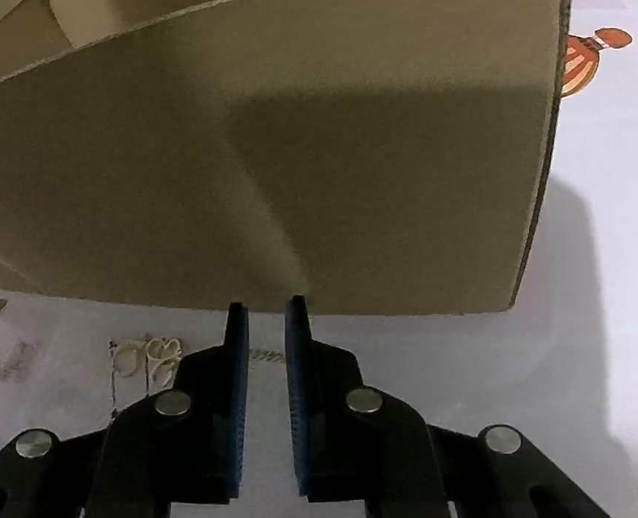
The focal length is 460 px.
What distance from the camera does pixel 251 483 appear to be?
0.124 m

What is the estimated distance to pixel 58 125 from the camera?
0.080 metres

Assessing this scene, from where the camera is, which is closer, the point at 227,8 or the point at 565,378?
the point at 227,8

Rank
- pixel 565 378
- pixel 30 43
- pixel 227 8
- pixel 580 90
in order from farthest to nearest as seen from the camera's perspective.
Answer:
1. pixel 30 43
2. pixel 580 90
3. pixel 565 378
4. pixel 227 8

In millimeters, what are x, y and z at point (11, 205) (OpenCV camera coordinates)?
(-92, -14, 114)

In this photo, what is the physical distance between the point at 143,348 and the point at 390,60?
0.450ft

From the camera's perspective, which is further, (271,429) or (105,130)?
(271,429)

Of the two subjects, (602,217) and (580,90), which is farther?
(580,90)

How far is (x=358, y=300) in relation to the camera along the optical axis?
0.451 feet

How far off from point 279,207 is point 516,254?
0.209 feet

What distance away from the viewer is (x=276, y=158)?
0.085 m

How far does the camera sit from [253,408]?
13.8cm

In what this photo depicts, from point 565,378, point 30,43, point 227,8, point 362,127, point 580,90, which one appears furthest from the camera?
point 30,43

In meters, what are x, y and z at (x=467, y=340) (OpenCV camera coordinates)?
(0.046, 0.026, 0.134)

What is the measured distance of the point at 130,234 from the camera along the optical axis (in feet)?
0.392

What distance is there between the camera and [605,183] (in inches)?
5.76

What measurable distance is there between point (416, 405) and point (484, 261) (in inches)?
1.82

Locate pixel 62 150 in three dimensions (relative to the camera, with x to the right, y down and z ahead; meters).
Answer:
(-0.057, -0.023, 0.088)

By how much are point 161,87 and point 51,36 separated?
296mm

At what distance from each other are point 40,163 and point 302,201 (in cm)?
6.4

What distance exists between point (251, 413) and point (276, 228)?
6.5cm

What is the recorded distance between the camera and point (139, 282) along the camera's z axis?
0.488ft

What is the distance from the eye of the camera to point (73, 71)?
0.221 feet
